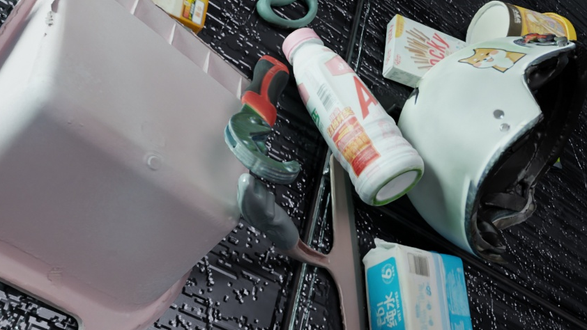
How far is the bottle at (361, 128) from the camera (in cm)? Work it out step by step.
Edge pixels: (287, 35), (403, 196)
Actual size ≈ 19.5 cm
Size in pixels = √((403 - 287)² + (196 - 35)²) = 198 px
Focal length ≈ 640 px
Distance from the camera = focal length · actual size / size in pixels = 640 · 19.5 / 198 = 63.0 cm
